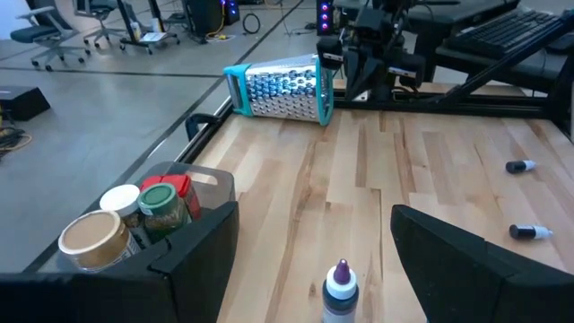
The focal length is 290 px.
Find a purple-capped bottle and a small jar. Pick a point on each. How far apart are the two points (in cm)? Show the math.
Purple-capped bottle: at (339, 285), depth ~ 25.8 cm
Small jar: at (162, 205), depth ~ 33.4 cm
Gap in the image plane ~ 20.0 cm
Depth gap = 33.4 - 25.8 = 7.6 cm
Straight-line distance = sqrt(gap in the image plane**2 + depth gap**2) = sqrt(20.0**2 + 7.6**2) = 21.4 cm
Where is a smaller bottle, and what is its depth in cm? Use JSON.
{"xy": [523, 232], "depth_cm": 39.0}
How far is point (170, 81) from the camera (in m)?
3.13
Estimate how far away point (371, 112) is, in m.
0.69
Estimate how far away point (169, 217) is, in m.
0.34
